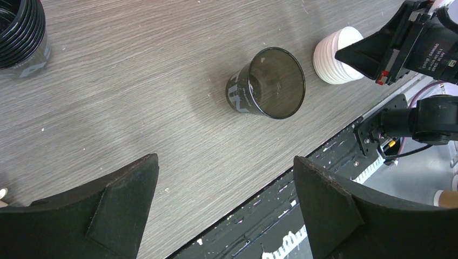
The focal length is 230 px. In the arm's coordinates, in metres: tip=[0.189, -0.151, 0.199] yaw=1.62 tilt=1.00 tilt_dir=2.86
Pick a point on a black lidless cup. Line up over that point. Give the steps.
Black lidless cup: at (24, 43)
Where the gripper would land: (165, 150)
Offset right in the picture ≈ -0.123 m
Offset up in the picture ≈ 0.082 m
Picture right, in the arm's axes = (cos(yaw), sin(yaw)) = (cos(1.62), sin(1.62)) = (-0.049, 0.999)
Picture up, in the arm's axes = (-sin(yaw), cos(yaw)) = (-0.999, -0.049)
Move = offset right × picture right + offset up × picture up = -0.123 × (-0.049, 0.999) + 0.082 × (-0.999, -0.049) = (-0.076, -0.127) m
New position = tip + move = (0.189, -0.151) + (-0.076, -0.127) = (0.113, -0.278) m
Distance to move = √((-0.076)² + (-0.127)²) = 0.148 m
Lined up to begin with (within 0.02 m)? 0.148 ≥ 0.02, so no
